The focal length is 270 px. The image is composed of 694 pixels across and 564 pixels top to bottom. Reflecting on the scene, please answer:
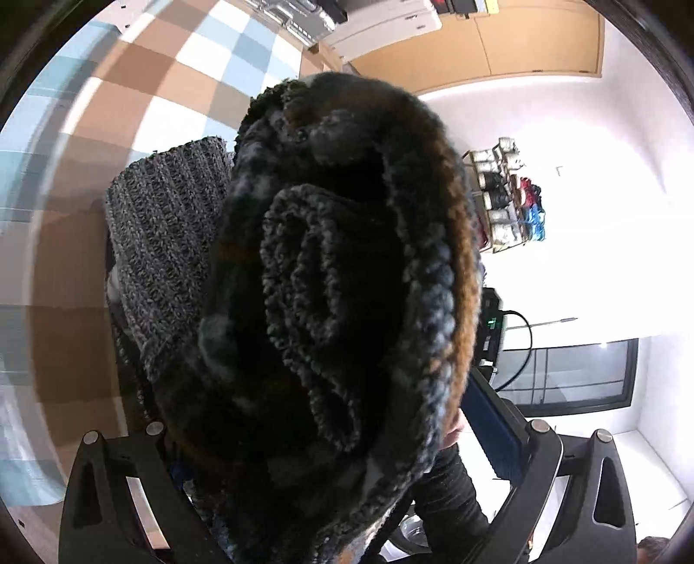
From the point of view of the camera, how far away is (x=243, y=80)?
296mm

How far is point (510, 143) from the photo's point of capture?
1127 mm

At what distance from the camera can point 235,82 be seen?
0.28 m

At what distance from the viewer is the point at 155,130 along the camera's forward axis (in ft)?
0.64

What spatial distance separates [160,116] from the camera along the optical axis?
196 millimetres
